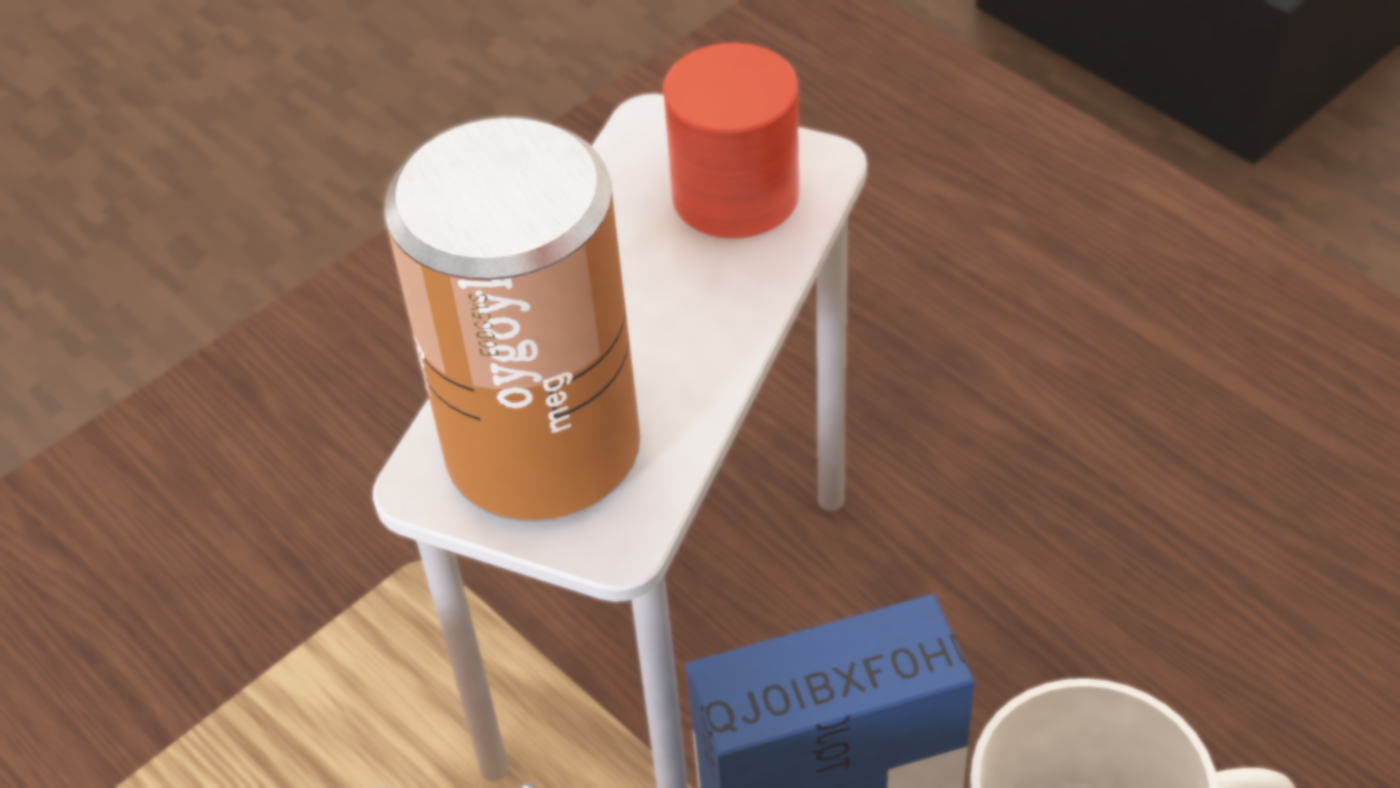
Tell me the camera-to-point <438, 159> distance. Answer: Roughly 56.1 centimetres from the viewpoint.
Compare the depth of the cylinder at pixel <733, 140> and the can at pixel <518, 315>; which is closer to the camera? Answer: That would be the can.
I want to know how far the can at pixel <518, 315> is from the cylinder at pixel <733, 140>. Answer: I get 15.2 centimetres.
